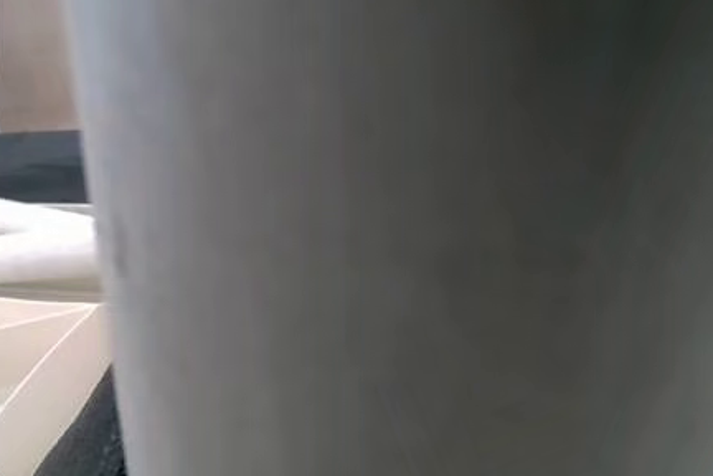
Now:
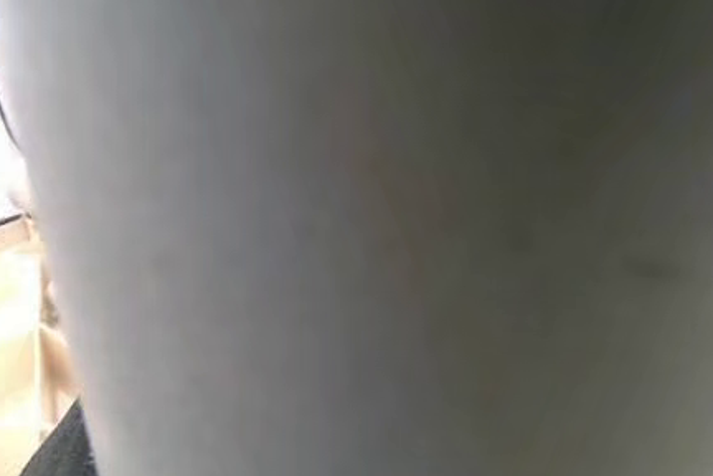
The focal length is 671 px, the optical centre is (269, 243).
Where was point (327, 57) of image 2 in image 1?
out of view
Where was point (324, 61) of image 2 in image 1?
out of view
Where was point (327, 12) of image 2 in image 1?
out of view
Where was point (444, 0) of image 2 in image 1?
out of view
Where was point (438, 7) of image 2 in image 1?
out of view
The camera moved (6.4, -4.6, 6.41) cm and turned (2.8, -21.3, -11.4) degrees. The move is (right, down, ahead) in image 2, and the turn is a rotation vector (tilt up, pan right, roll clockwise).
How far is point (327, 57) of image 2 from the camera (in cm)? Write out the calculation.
In image 1: out of view, so can't triangulate
Estimated depth ≈ 4.4 cm
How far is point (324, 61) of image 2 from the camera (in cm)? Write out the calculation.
In image 1: out of view, so can't triangulate
Estimated depth ≈ 4.4 cm
